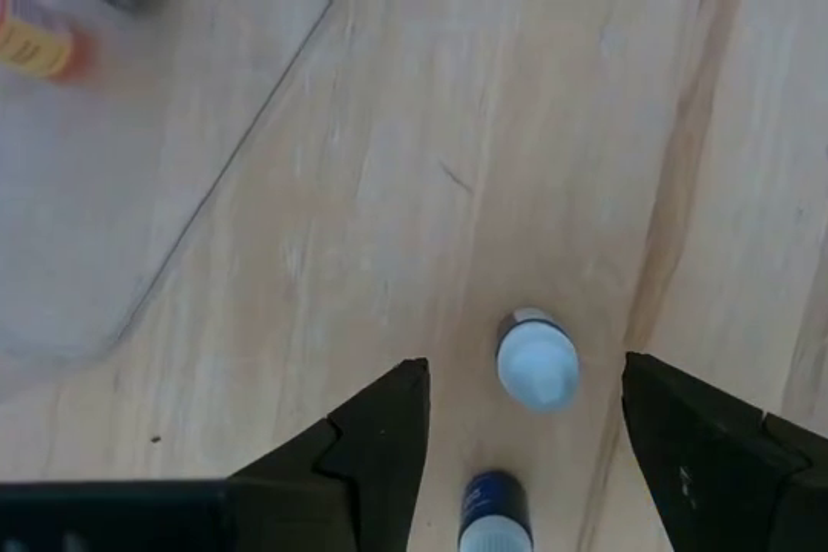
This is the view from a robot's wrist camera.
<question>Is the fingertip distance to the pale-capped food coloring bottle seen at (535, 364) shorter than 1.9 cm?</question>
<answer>Yep.</answer>
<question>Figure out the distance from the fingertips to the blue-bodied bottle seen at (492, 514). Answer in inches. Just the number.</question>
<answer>1.5</answer>
